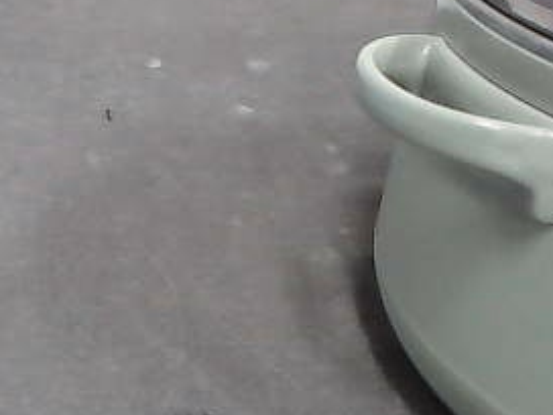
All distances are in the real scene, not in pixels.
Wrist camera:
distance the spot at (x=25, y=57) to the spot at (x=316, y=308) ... 11.8in.
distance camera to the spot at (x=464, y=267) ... 10.5in.
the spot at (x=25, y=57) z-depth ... 22.4in.
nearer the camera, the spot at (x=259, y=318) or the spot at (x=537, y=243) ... The spot at (x=537, y=243).
